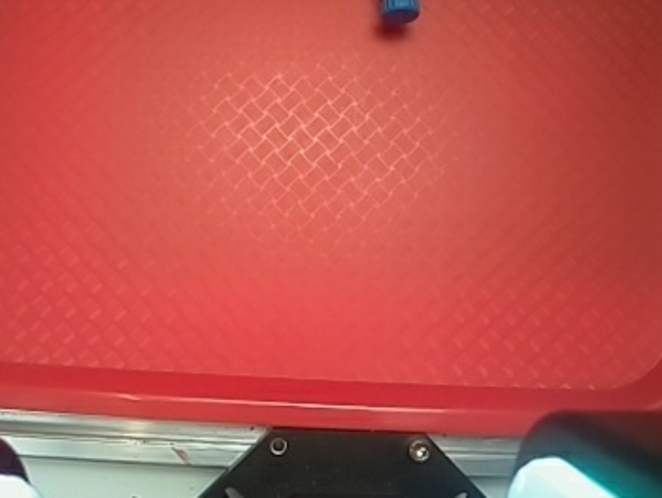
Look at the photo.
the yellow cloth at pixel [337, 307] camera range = Not in view
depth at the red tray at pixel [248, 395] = 26cm
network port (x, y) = No network port in this image
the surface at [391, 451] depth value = 26cm
